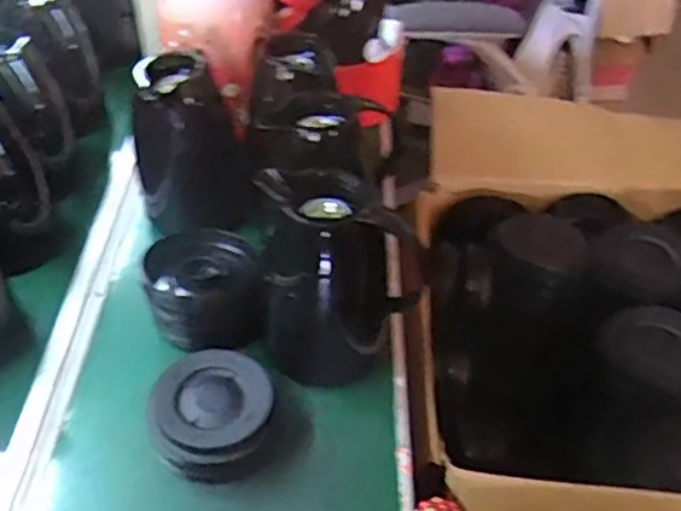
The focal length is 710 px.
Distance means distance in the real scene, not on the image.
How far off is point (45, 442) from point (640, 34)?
2306 millimetres

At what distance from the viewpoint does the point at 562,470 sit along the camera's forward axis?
86.9 cm

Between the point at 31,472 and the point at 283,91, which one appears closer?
the point at 31,472

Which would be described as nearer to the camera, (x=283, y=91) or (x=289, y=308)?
(x=289, y=308)

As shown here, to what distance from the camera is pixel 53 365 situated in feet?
2.39

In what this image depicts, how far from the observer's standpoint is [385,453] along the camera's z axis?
2.177 feet

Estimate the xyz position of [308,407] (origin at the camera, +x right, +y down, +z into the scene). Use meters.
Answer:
(-0.032, 0.150, 0.693)

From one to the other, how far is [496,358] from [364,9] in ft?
1.71

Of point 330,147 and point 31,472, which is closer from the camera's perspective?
point 31,472

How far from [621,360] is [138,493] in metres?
0.57

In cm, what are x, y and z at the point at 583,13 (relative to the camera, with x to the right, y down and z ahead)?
(46.2, -46.3, 142.7)

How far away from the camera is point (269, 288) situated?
2.302 ft

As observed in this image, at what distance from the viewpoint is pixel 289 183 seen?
25.16 inches

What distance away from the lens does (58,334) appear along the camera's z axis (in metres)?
0.76

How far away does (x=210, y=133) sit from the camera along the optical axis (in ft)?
2.72

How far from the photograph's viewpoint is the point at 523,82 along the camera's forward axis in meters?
1.44

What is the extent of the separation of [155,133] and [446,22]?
81.8 cm

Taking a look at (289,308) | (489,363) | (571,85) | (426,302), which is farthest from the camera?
(571,85)

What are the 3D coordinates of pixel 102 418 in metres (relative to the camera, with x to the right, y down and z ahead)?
(-0.240, 0.164, 0.688)

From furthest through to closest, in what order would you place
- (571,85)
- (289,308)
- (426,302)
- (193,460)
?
(571,85) → (426,302) → (289,308) → (193,460)

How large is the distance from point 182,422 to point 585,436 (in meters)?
0.49

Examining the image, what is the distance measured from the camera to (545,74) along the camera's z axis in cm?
171.4

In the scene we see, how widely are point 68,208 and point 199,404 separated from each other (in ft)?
1.44
